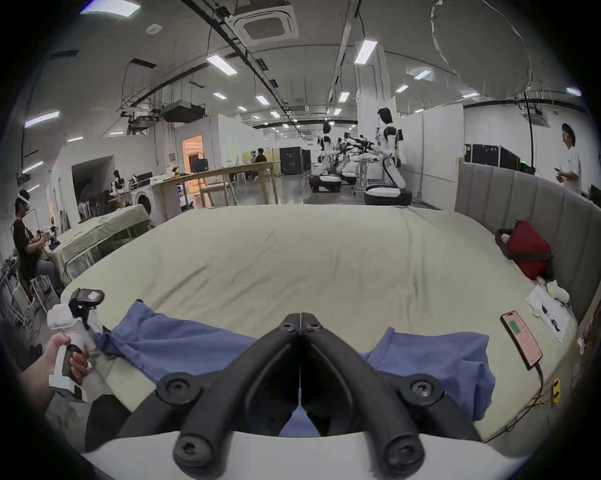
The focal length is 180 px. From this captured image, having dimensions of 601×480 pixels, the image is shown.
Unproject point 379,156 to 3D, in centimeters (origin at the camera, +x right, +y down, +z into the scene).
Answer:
(113.5, -121.4, 222.2)

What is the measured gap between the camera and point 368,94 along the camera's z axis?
4.065 meters

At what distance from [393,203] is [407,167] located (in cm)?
156.4

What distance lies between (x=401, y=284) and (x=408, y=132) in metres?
3.780

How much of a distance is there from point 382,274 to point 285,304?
0.247m

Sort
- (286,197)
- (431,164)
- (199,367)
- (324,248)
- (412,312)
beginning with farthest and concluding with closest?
(286,197) > (431,164) > (324,248) > (412,312) > (199,367)

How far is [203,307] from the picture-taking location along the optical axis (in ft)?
1.068

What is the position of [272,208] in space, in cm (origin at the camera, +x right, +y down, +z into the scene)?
(-16.8, -19.3, 104.4)

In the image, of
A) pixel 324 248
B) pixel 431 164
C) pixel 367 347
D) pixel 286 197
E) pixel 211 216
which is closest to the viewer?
pixel 367 347

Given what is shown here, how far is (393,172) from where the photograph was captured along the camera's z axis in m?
2.155

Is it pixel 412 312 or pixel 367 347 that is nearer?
pixel 367 347

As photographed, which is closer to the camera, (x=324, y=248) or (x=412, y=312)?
(x=412, y=312)

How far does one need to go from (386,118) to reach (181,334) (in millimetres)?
2856

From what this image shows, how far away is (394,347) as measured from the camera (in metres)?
0.214

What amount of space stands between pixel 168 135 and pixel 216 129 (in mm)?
2272

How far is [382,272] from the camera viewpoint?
41.6cm

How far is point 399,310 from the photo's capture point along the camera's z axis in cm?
29.8

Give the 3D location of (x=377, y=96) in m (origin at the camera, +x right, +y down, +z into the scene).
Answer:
(2.426, -4.520, 4.011)

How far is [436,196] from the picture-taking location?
2.311 metres

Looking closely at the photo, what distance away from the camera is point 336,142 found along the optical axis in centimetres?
375.0

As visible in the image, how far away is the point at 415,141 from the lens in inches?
100.69

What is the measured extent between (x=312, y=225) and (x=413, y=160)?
3.285 m

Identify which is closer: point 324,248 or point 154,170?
point 324,248
